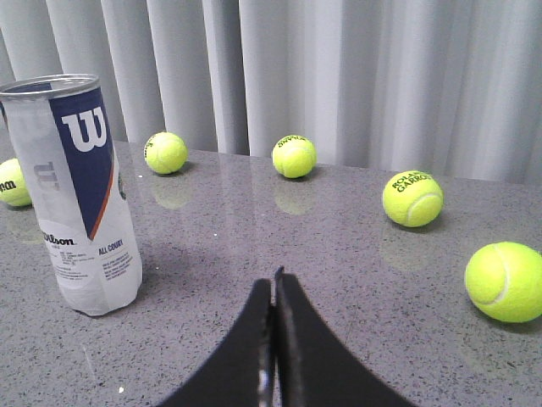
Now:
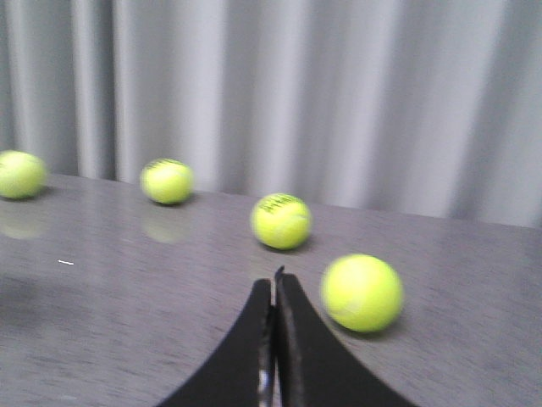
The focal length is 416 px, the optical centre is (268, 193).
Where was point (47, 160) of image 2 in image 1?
[188, 138]
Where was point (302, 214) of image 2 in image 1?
[434, 192]
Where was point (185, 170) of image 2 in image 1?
[309, 145]
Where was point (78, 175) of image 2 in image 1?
[215, 150]
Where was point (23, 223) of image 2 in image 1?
[174, 196]
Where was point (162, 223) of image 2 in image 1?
[291, 198]
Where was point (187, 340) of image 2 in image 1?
[325, 314]
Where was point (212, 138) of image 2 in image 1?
[337, 111]
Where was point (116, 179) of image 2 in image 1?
[248, 153]
